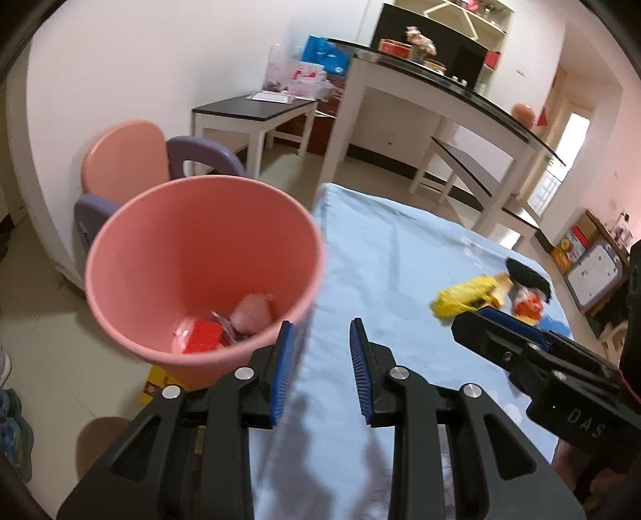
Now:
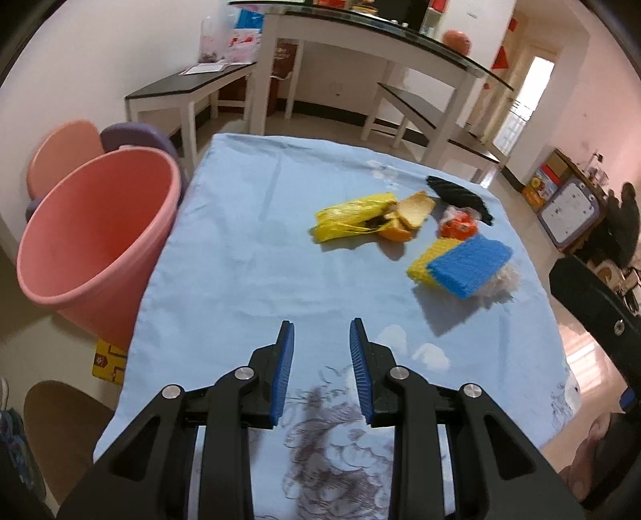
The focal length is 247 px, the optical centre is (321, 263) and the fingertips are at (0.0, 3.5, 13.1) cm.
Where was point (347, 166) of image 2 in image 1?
[446, 241]
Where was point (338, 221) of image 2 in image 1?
[457, 300]
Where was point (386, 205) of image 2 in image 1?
[488, 288]
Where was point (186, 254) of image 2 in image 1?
[339, 322]
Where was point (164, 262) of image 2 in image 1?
[319, 329]
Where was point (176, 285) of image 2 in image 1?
[333, 354]
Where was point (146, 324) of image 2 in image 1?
[308, 396]
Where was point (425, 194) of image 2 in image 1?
[506, 275]
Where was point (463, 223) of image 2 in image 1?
[534, 303]
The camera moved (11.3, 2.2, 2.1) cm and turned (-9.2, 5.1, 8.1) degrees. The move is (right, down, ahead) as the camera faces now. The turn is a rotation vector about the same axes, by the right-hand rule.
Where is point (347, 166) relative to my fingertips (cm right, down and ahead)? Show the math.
In image 1: (446, 241)
Lens distortion: too large to triangulate
Estimated depth ≈ 32.2 cm
Right of the camera ≈ 3.6 cm
Down from the camera ≈ -13.5 cm
From the fingertips = (right, down, depth) - fingertips = (3.6, -13.5, 32.2) - (0.0, 3.5, 13.1) = (3.6, -17.0, 19.1) cm
Would the fingertips close on that exact spot? no
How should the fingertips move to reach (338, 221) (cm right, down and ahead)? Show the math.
In image 1: (457, 300)
Lens distortion: too large to triangulate
Estimated depth ≈ 23.2 cm
Right of the camera ≈ 1.6 cm
Down from the camera ≈ -4.1 cm
From the fingertips = (right, down, depth) - fingertips = (1.6, -4.1, 23.2) - (0.0, 3.5, 13.1) = (1.6, -7.6, 10.1) cm
Would the fingertips close on that exact spot? no
